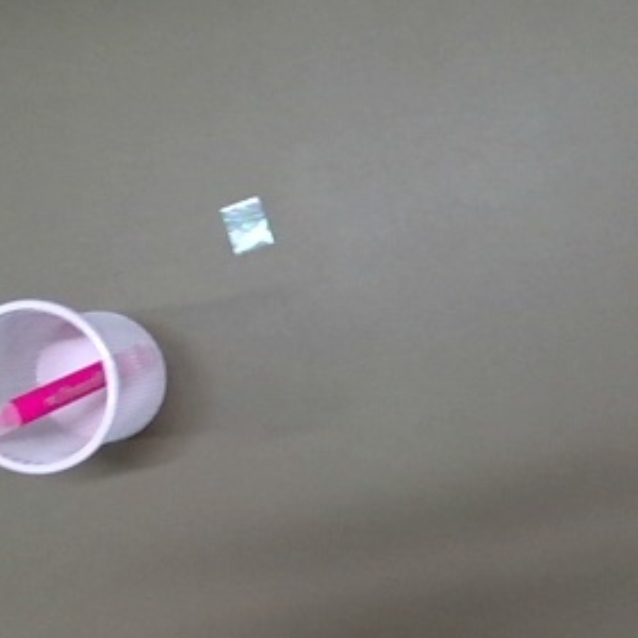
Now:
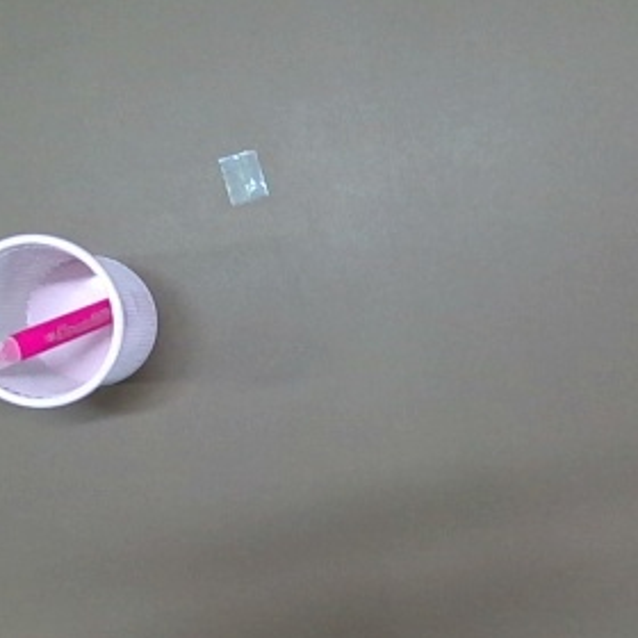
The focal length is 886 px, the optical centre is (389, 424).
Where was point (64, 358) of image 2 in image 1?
[74, 416]
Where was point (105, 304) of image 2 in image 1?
[100, 367]
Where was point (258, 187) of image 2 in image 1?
[262, 236]
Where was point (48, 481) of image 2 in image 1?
[63, 539]
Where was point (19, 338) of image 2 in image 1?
[18, 403]
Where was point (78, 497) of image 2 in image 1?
[92, 555]
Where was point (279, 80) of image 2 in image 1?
[279, 125]
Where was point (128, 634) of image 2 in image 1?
out of view
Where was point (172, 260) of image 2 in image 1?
[177, 313]
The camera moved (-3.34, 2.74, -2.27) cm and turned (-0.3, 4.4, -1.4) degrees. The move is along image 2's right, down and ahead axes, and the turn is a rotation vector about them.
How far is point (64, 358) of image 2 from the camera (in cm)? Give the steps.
Same point in image 1: (74, 416)
Lens distortion: small
With the camera's turn undone = (74, 416) rotated by (0.3, -4.4, 1.4) degrees = (-5, 402)
Parallax in x = -5 − 64 = -69 px
Pixels from centre = -5 − 389 = -394 px
Depth = (focal length × move right − pixels from centre × move ahead) ÷ parallax = (886 × (-3.34) − (-394) × (-2.27)) ÷ (-69) = (-2959.24 − 894.38) ÷ (-69) = -3853.62 ÷ (-69) = 55.8 cm
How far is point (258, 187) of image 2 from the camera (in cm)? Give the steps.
Same point in image 1: (262, 236)
Lens distortion: small
With the camera's turn undone = (262, 236) rotated by (0.3, -4.4, 1.4) degrees = (196, 225)
Parallax in x = 196 − 258 = -62 px
Pixels from centre = 196 − 389 = -193 px
Depth = (focal length × move right − pixels from centre × move ahead) ÷ parallax = (886 × (-3.34) − (-193) × (-2.27)) ÷ (-62) = (-2959.24 − 438.11) ÷ (-62) = -3397.35 ÷ (-62) = 54.8 cm
